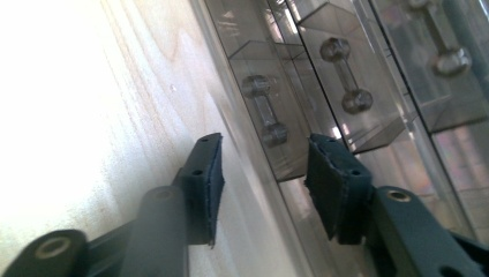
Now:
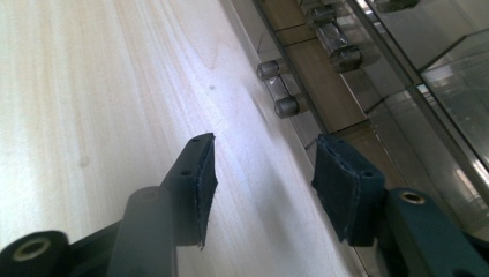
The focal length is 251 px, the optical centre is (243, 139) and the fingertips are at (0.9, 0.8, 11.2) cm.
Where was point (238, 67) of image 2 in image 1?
[203, 68]
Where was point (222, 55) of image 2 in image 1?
[183, 47]
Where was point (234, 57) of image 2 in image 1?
[198, 53]
